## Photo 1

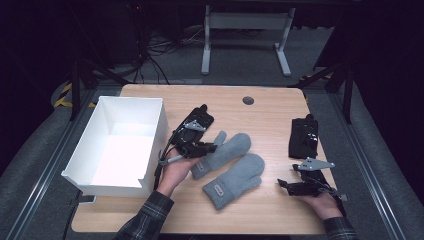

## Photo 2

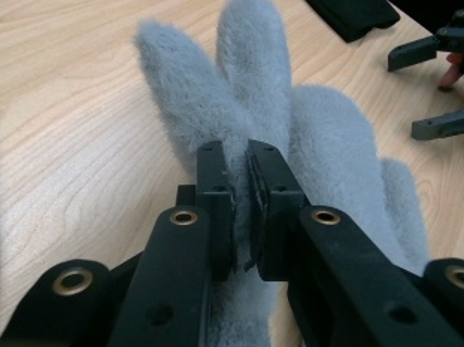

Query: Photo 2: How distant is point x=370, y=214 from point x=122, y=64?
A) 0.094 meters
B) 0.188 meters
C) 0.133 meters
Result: B
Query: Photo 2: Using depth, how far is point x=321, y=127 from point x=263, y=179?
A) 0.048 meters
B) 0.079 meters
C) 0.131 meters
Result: C
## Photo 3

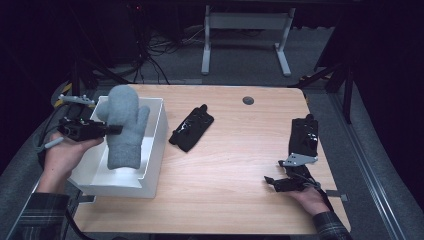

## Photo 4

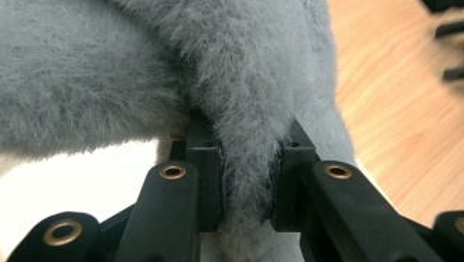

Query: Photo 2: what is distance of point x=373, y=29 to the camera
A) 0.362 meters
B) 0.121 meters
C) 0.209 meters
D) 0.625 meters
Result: A
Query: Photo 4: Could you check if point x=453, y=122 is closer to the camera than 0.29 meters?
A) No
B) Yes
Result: A
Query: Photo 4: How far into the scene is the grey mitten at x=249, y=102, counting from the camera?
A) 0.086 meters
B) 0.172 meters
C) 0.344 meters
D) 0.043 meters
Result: A
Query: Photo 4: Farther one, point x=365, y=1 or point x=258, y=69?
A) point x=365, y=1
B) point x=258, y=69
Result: A
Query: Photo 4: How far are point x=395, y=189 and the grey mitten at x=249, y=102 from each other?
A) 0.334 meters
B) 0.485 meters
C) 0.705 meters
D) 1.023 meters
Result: A
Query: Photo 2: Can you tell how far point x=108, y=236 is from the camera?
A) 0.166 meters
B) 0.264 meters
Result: A
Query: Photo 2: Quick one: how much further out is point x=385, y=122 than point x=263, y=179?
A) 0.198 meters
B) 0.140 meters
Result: A
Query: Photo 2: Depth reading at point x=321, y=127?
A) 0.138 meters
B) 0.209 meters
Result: B
